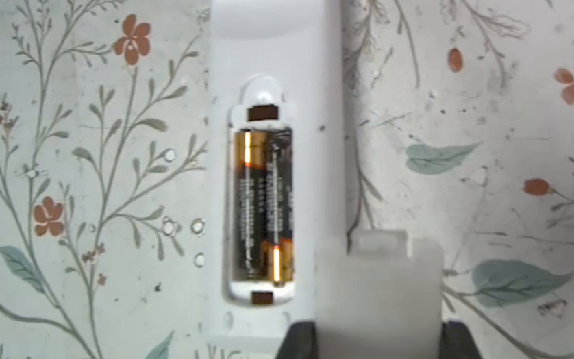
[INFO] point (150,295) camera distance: 203 millimetres
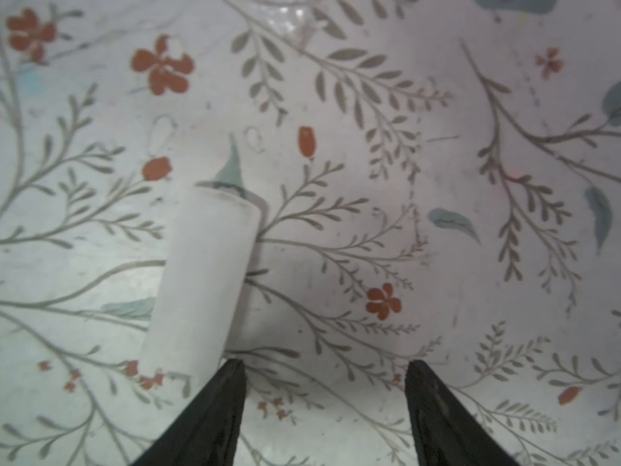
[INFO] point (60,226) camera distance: 88 millimetres
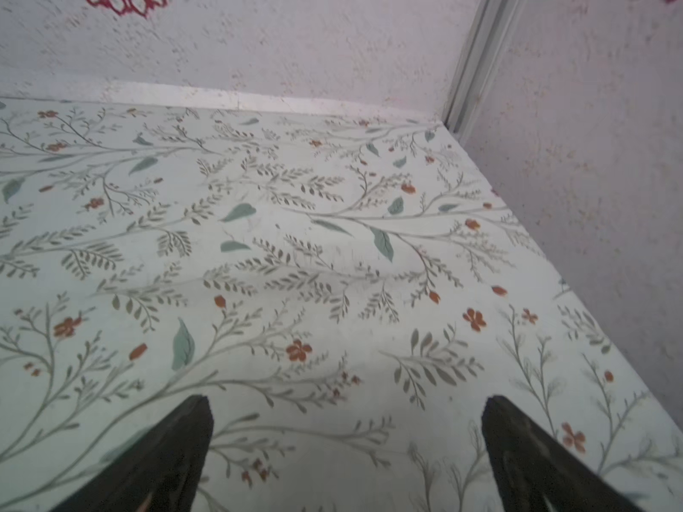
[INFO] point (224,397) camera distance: 160 millimetres
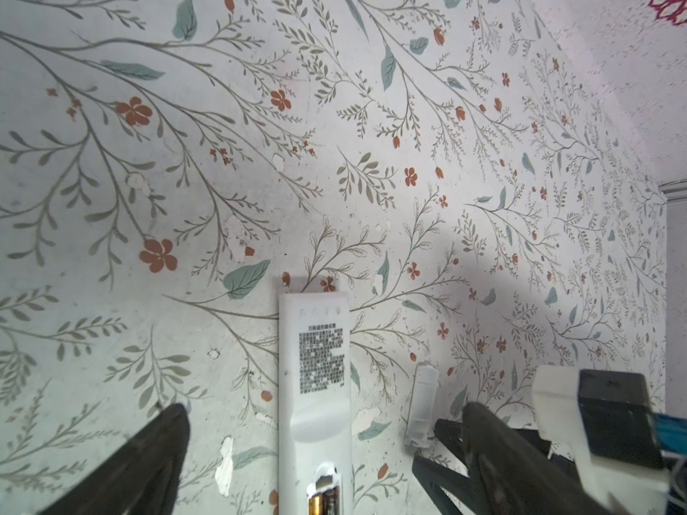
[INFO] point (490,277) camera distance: 318 millimetres
